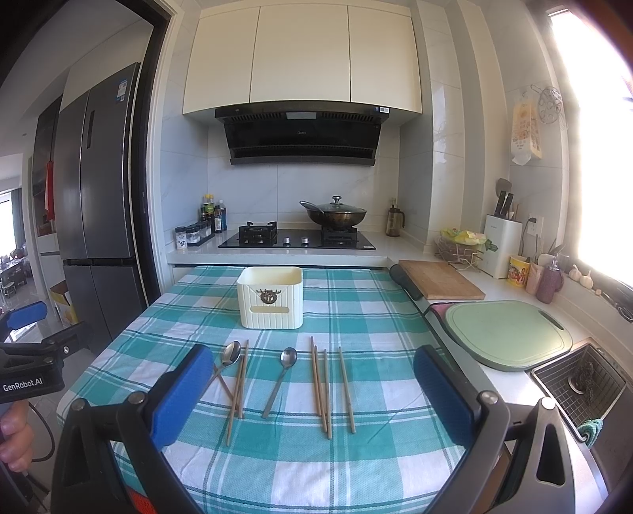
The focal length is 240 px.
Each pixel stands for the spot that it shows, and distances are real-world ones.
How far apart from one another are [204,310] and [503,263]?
111.3cm

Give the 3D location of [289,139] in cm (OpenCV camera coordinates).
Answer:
(-12.7, -75.2, 121.7)

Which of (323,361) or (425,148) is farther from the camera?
(425,148)

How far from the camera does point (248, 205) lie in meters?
1.498

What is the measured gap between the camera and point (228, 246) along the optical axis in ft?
3.648

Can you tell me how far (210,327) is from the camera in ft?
1.928

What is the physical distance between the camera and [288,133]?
118.6 centimetres

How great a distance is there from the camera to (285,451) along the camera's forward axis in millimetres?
285

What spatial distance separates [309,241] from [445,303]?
0.765 metres

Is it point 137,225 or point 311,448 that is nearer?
point 311,448

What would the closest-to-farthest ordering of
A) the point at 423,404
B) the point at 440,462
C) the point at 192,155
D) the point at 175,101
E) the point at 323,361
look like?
1. the point at 440,462
2. the point at 423,404
3. the point at 323,361
4. the point at 175,101
5. the point at 192,155

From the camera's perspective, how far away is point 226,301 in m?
0.730

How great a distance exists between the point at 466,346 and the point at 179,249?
119.1cm

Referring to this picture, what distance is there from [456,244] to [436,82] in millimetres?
817

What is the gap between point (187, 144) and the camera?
3.530 ft

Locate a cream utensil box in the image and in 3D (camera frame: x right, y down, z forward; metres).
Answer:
[270, 297], at (-0.099, 0.056, 0.565)

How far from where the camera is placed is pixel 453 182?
973 mm

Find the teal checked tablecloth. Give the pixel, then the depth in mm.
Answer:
(372, 308), 707 mm

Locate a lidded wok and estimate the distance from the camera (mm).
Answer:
[335, 214], 1130 mm

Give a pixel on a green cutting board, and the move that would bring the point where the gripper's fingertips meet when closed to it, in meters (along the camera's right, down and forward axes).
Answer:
[506,332], offset (0.460, 0.104, 0.297)

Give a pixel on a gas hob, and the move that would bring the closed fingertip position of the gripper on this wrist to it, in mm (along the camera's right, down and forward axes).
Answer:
[297,239], offset (-79, -209, 1114)

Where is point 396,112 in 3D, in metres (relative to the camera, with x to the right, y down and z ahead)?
(0.444, -0.849, 1.020)

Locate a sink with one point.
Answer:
[582,384]
